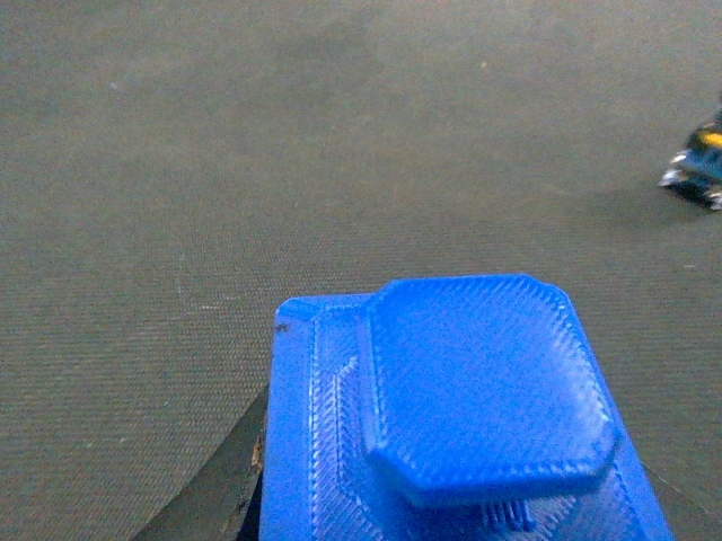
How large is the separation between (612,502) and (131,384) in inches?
6.55

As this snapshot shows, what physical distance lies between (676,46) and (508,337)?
17.41 inches

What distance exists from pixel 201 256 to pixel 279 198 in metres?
0.054

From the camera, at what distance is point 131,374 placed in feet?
0.574

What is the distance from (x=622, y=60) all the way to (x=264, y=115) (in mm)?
285

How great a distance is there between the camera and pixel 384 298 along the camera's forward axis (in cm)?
6.5

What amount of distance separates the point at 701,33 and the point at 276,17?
0.383 meters

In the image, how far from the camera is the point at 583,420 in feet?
0.184

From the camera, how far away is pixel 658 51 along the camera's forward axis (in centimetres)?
37.3

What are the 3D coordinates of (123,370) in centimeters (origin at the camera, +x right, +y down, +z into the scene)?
(-9.7, 3.4, 17.6)

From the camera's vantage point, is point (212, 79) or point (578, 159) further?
point (212, 79)

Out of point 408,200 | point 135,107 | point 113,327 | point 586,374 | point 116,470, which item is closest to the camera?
point 586,374

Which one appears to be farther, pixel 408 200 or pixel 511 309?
pixel 408 200

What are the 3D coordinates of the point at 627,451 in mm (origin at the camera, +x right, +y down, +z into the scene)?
(38, 25, 67)

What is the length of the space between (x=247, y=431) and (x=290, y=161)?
0.222m

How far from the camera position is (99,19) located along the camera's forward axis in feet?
1.453

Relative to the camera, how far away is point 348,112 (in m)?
0.309

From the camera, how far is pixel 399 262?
21.3 centimetres

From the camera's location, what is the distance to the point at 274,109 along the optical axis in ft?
1.025

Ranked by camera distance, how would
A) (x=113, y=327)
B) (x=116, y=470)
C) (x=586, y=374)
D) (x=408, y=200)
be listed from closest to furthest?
1. (x=586, y=374)
2. (x=116, y=470)
3. (x=113, y=327)
4. (x=408, y=200)

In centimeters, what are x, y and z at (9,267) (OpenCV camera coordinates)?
(-17.2, -0.7, 21.5)

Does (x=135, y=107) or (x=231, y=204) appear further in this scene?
(x=135, y=107)

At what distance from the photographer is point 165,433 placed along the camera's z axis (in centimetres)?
16.0
